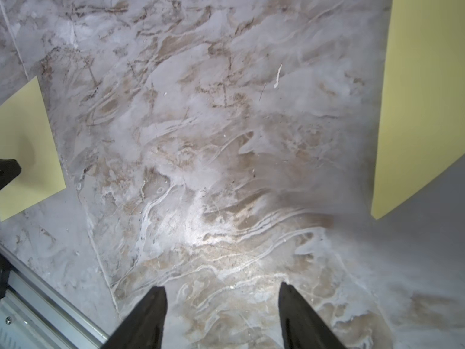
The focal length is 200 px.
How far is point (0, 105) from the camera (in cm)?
29.0
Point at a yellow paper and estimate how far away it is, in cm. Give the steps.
Location: (14, 130)
Edges: (6, 100), (33, 204)
Size in the image = sqrt((33 - 6)^2 + (204 - 100)^2) = 107 px
Actual size: about 14.4 cm
Depth = focal length * actual size / size in the image = 200 * 14.4 / 107 = 26.9 cm
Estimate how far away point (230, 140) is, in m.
0.187
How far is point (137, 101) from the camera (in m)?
0.217
